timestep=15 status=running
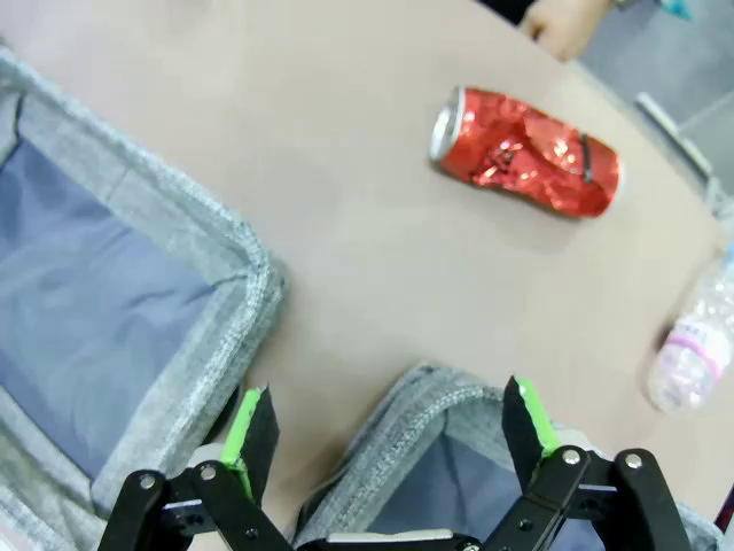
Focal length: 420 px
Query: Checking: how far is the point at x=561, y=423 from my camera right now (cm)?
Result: 25.9 centimeters
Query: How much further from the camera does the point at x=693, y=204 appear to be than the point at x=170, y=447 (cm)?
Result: 14.0 centimeters
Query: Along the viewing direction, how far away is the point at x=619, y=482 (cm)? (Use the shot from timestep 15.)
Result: 8.0 centimeters
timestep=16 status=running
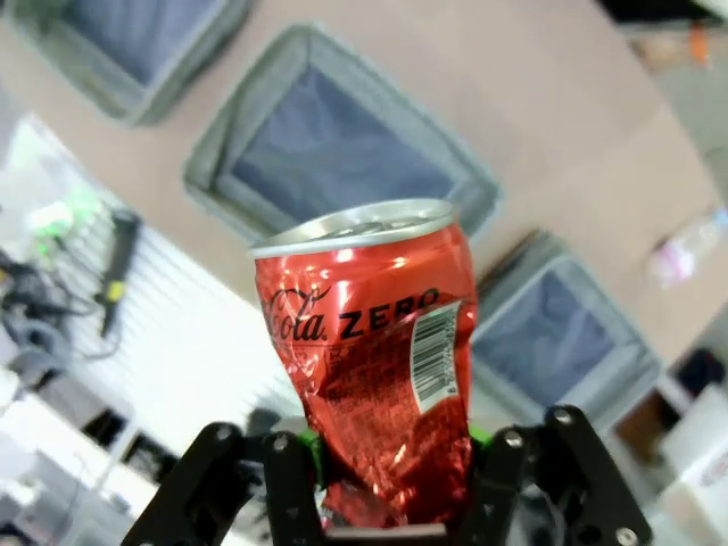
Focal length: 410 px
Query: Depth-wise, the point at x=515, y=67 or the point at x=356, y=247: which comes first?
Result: the point at x=356, y=247
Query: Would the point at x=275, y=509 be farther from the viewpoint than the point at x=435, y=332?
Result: no
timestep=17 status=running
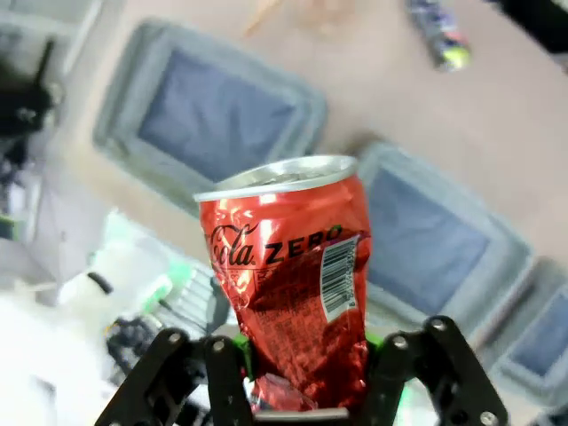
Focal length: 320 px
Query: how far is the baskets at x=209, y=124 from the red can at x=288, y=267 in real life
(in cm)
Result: 40.2 centimeters
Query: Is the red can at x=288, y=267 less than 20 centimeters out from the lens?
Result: yes
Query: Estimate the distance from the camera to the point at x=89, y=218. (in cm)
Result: 158.2 centimeters
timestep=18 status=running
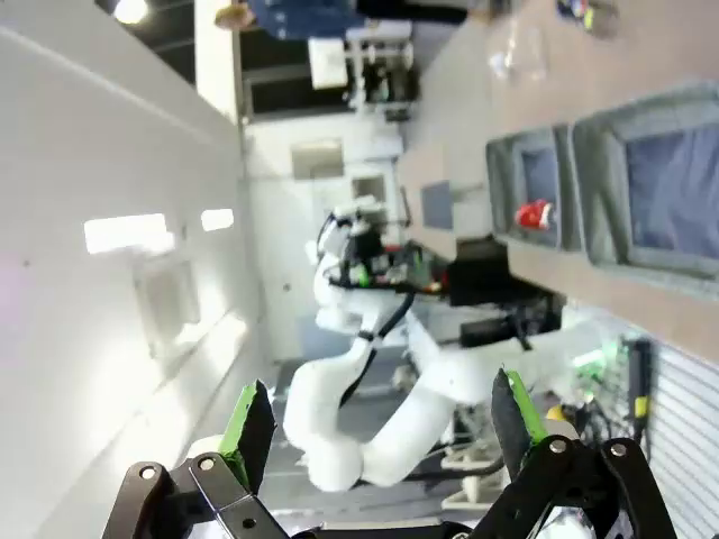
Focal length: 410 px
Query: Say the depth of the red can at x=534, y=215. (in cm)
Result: 74.2 centimeters
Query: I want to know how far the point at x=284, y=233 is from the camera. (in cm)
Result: 598.0 centimeters
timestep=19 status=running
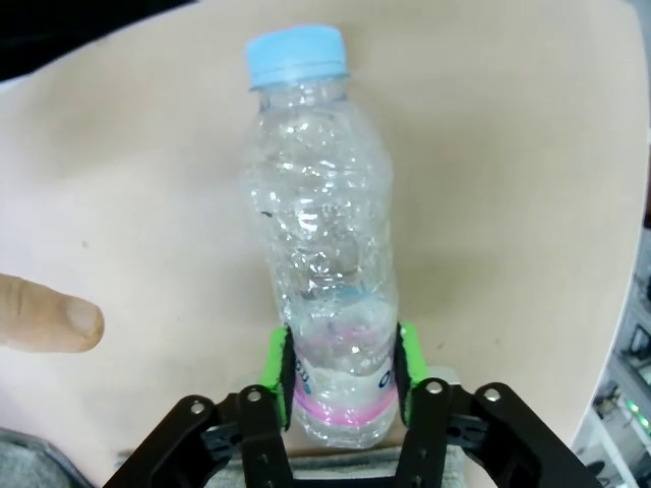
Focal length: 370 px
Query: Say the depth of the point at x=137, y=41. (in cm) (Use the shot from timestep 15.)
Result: 25.8 centimeters
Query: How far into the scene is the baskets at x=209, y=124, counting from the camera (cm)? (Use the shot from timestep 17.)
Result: 45.4 centimeters
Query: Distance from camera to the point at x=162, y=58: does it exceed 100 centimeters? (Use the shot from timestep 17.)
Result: no
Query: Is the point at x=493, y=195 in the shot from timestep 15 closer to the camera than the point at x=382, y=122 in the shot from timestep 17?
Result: yes
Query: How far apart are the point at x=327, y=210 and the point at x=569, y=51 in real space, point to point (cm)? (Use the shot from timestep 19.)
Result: 13.4 centimeters
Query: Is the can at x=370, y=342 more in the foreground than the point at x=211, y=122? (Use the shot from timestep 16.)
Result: yes
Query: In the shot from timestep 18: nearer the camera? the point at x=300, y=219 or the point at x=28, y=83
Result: the point at x=28, y=83
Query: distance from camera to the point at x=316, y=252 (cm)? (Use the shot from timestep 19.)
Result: 11.4 centimeters
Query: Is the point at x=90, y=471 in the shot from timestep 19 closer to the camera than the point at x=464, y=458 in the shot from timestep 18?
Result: yes
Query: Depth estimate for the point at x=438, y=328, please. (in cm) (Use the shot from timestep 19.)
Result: 18.2 centimeters
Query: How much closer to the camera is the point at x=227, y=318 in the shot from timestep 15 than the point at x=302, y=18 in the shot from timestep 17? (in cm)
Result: 16.5 centimeters
